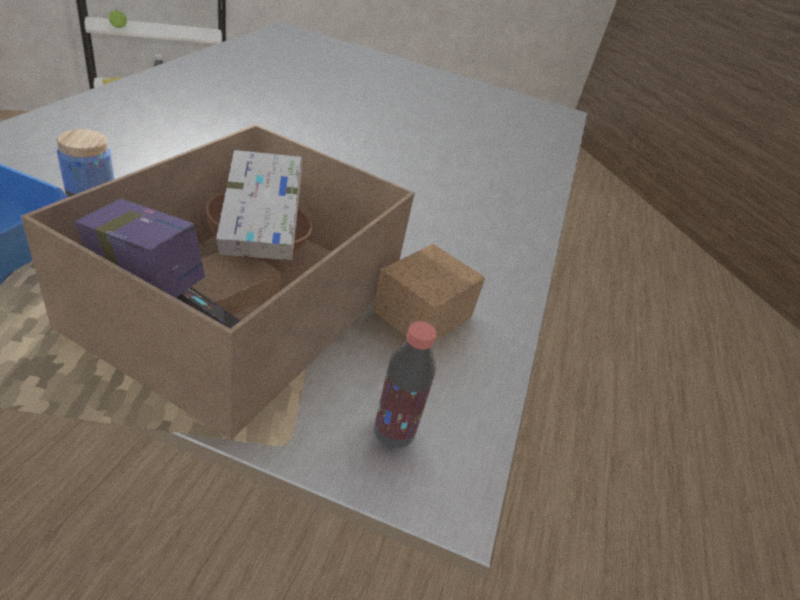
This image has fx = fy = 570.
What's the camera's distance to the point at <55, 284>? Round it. 68 centimetres
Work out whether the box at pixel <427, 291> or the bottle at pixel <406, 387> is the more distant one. the box
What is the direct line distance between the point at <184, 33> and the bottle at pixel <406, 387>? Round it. 236 centimetres
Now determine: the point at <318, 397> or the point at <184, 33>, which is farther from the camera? the point at <184, 33>
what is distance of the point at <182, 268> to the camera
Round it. 66 centimetres
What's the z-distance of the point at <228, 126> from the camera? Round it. 130 centimetres
